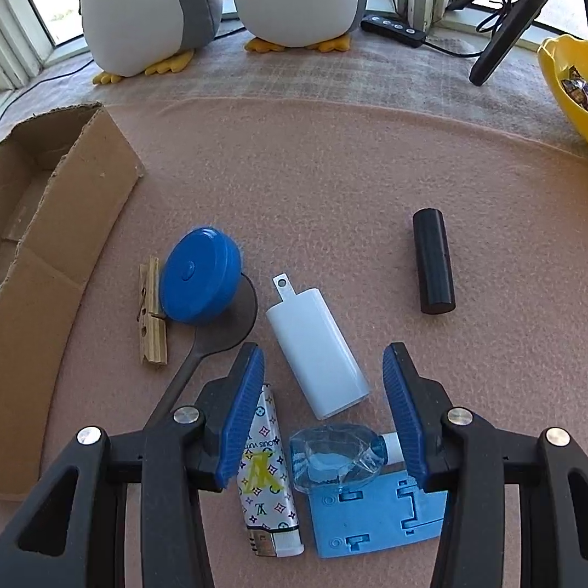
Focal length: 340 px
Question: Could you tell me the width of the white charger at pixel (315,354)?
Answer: 2.3 cm.

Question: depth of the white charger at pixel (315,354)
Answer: 11.9 cm.

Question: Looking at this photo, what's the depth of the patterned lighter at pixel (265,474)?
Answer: 12.1 cm.

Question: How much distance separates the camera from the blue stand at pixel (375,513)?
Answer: 11.2 cm.

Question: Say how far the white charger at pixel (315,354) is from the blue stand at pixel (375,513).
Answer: 7.6 cm.

